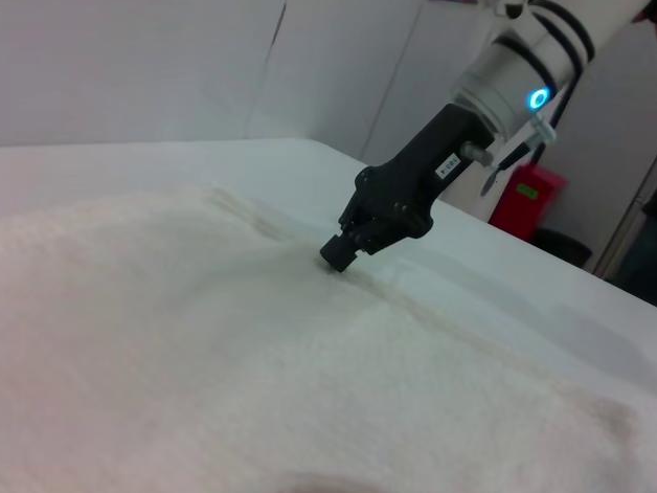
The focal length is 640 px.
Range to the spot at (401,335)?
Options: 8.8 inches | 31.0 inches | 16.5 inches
16.5 inches
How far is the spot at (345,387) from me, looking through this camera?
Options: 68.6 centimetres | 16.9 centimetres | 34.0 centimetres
34.0 centimetres
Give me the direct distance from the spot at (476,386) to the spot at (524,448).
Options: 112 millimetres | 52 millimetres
52 millimetres
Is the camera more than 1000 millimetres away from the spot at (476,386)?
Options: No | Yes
No
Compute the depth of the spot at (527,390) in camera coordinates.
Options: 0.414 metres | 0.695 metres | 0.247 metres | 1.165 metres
0.414 metres
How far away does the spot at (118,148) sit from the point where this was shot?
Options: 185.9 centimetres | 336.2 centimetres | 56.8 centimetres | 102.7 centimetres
56.8 centimetres
